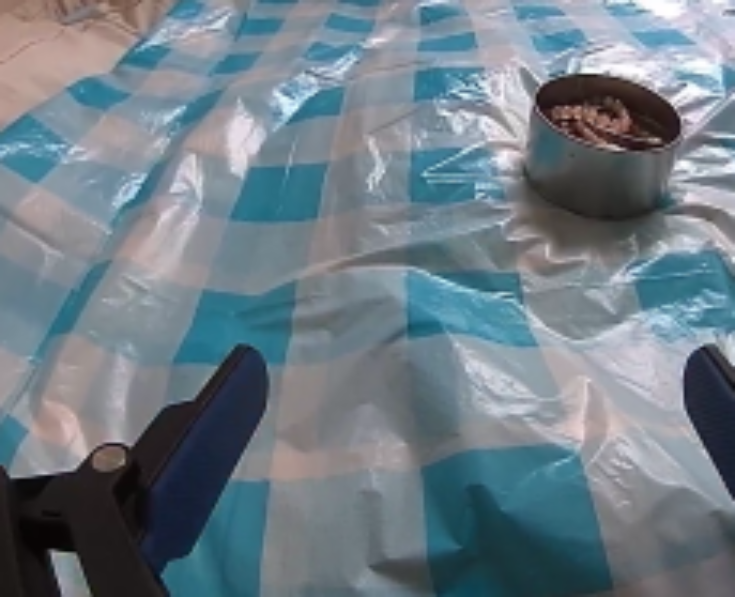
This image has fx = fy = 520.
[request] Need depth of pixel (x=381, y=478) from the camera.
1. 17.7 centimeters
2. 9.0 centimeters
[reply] 1.
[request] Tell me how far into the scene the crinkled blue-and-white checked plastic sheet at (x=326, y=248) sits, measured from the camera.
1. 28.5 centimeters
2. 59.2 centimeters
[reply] 1.
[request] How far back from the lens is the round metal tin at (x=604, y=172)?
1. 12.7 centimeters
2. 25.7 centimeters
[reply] 2.
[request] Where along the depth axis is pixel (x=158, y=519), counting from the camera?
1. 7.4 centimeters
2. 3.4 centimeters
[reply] 1.
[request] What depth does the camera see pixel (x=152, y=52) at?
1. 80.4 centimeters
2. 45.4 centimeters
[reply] 2.
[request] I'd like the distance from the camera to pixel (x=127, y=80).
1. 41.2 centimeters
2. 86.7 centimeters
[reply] 1.
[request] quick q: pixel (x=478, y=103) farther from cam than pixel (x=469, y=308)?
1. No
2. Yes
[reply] 2.
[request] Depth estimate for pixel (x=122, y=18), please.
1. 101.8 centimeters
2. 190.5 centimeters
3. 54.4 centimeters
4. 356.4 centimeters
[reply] 3.
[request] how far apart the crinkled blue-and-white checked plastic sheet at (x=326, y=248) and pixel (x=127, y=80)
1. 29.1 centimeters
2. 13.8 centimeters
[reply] 1.
